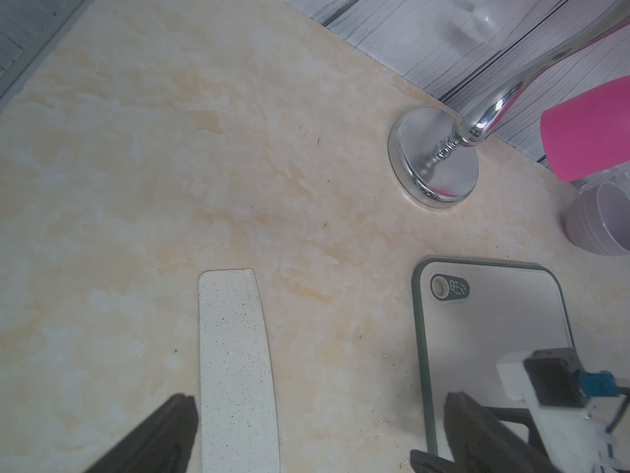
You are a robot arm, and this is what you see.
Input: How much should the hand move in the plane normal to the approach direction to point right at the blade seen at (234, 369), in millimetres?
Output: Go 66 mm left and 124 mm down.
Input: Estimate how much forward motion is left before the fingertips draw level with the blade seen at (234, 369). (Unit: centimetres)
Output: Roughly 10.7 cm.
